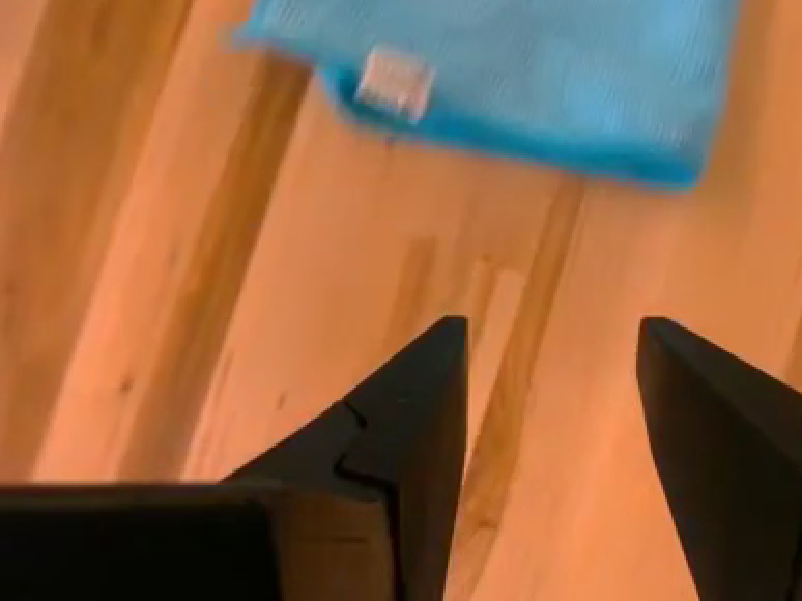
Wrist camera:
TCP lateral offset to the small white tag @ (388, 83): left 0.05m
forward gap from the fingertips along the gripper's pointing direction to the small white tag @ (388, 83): 0.13m
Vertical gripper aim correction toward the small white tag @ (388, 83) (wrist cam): up
